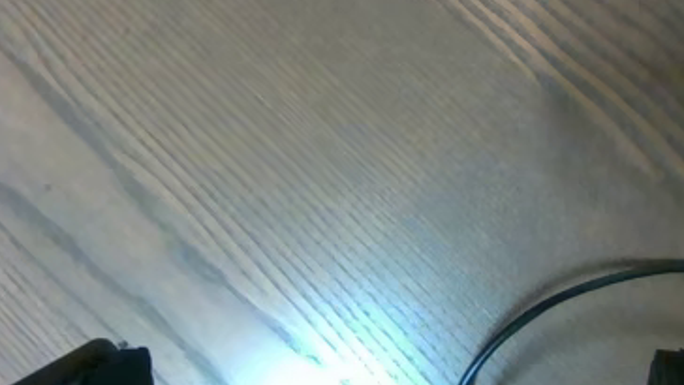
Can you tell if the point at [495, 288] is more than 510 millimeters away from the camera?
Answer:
no
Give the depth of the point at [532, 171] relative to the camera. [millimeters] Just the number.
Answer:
307
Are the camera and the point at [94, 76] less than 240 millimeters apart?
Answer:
no
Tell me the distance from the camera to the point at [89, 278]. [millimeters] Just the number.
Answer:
371
